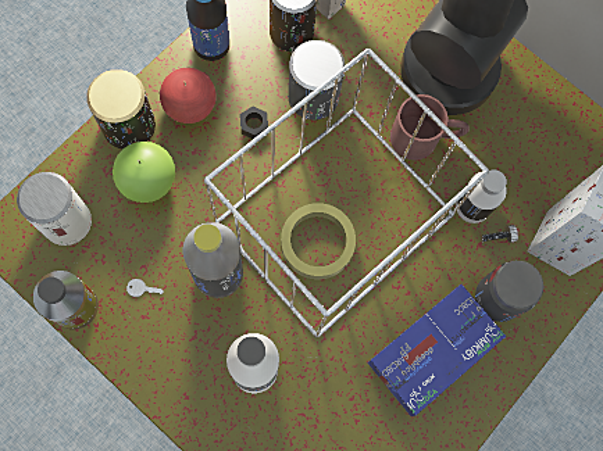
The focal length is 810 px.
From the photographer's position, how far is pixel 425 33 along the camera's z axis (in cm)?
102.8

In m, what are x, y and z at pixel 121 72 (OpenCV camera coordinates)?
(-0.233, -0.198, 1.054)

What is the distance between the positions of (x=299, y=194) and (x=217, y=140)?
0.461ft

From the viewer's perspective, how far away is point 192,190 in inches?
44.54

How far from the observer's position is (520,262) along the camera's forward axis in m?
1.018

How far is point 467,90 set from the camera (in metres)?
1.148

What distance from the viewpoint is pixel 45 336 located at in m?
1.988

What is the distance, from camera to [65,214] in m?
0.999

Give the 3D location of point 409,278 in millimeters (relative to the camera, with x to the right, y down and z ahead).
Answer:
(148, 72, 1111)

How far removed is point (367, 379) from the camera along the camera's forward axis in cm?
107.4

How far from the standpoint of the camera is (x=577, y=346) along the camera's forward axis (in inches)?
79.89

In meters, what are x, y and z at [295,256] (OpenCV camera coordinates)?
(-0.008, 0.041, 1.088)

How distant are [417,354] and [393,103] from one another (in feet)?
1.210

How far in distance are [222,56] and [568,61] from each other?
1.949 ft

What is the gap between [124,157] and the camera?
3.499 feet
